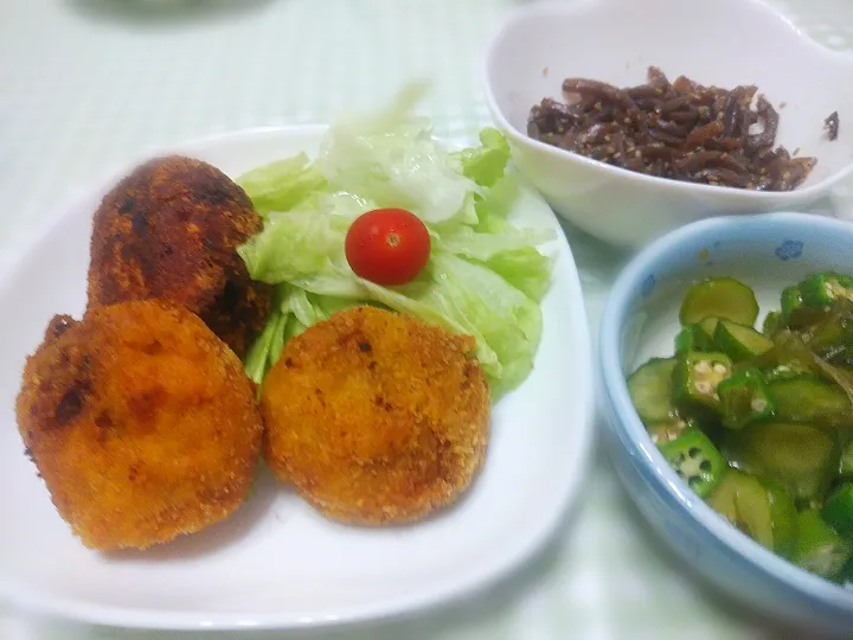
which one is more distant the cucumber slice at pixel (x=787, y=456) or the dark simmered seaweed dish
Use a full sentence.
Of the pair the cucumber slice at pixel (x=787, y=456) and the dark simmered seaweed dish, the one farther out is the dark simmered seaweed dish.
which one is more distant the fried croquette at pixel (x=138, y=423) or the shredded iceberg lettuce
Use a full sentence.
Of the pair the fried croquette at pixel (x=138, y=423) and the shredded iceberg lettuce, the one farther out is the shredded iceberg lettuce.
Distance between the cucumber slice at pixel (x=787, y=456) and the fried croquette at pixel (x=138, y=423) please
Roughly is fine. Use a full sentence.
Between the cucumber slice at pixel (x=787, y=456) and the fried croquette at pixel (x=138, y=423), the distance is 7 inches.
How far should the jaws open to grab the cherry tomato at pixel (x=387, y=245)? Roughly is fine. Use a full sentence.
The real-world width of the cherry tomato at pixel (x=387, y=245) is close to 1 inch.
